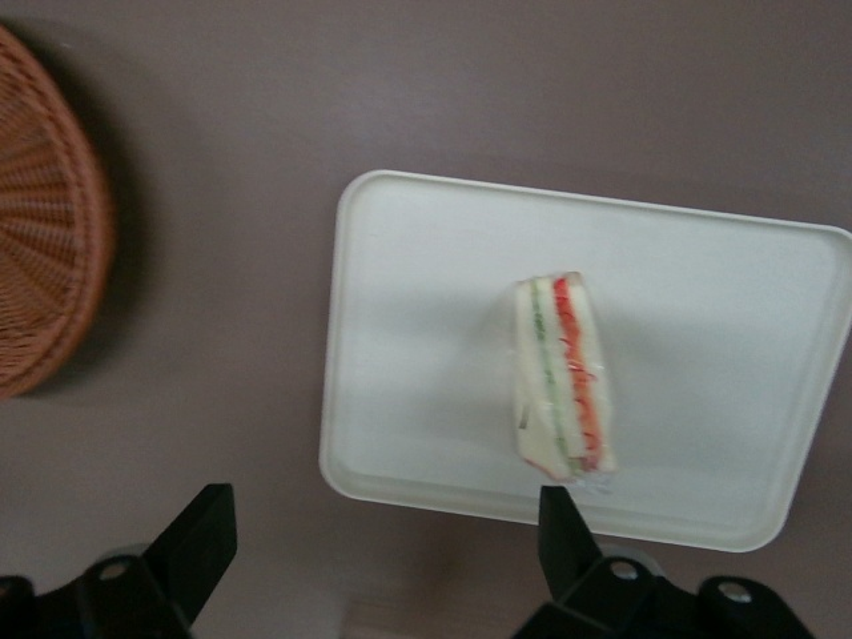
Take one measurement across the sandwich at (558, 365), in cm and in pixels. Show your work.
Real size ≈ 14.8 cm
Edge pixels: (551, 276), (568, 481)
Size in pixels = sqrt((568 - 551)^2 + (481 - 276)^2) = 206 px
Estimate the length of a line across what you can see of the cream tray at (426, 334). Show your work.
Real size ≈ 38.5 cm
Edge pixels: (327, 332), (825, 395)
Size in pixels = sqrt((825 - 327)^2 + (395 - 332)^2) = 502 px
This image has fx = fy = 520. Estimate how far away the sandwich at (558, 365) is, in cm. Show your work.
Depth = focal length * real size / size in pixels = 520 * 14.8 / 206 = 37.4 cm
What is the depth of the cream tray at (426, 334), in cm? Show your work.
Depth = focal length * real size / size in pixels = 520 * 38.5 / 502 = 39.9 cm
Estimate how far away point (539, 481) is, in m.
0.426
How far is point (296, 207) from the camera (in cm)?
38.7
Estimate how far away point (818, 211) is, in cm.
36.1
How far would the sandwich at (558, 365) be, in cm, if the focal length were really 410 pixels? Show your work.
Depth = focal length * real size / size in pixels = 410 * 14.8 / 206 = 29.5 cm
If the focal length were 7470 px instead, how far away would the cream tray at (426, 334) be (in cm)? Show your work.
Depth = focal length * real size / size in pixels = 7470 * 38.5 / 502 = 572.9 cm
